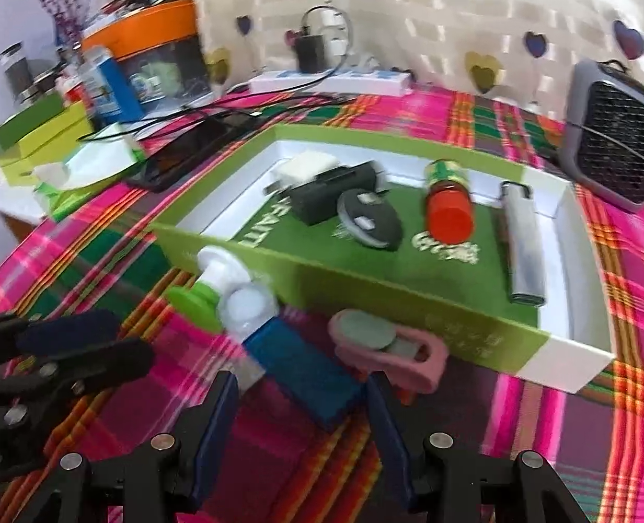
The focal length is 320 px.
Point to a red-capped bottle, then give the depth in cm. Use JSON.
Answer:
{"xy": [447, 205], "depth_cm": 16.4}

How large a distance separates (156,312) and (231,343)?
5.4 cm

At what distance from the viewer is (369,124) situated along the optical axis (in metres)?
0.321

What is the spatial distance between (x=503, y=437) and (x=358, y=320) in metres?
0.081

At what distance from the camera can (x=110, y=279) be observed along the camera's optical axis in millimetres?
188

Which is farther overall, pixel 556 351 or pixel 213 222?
pixel 213 222

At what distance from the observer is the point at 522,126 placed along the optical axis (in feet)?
1.151

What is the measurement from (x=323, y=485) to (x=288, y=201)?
0.177 m

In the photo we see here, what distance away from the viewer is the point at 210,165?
0.954ft

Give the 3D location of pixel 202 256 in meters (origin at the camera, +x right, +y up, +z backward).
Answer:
(-0.058, 0.003, -0.149)

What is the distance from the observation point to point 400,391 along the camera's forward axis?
0.124 meters

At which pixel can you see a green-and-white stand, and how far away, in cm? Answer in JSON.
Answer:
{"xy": [207, 291], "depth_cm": 13.8}

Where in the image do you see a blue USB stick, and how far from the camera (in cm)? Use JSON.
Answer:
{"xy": [307, 370], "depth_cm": 12.1}

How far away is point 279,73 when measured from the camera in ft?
1.602

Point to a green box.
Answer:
(577, 360)

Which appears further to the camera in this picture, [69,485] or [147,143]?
[147,143]

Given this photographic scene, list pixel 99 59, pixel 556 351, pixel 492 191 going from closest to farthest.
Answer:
pixel 556 351
pixel 492 191
pixel 99 59

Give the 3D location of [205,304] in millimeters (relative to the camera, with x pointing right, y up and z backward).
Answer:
(-52, -19, -136)

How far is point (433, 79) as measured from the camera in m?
0.461

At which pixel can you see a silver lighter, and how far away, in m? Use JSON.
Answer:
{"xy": [526, 245], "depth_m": 0.152}

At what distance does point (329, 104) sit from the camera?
1.286 ft

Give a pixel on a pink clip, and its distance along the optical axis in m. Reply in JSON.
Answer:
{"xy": [388, 347], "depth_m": 0.119}
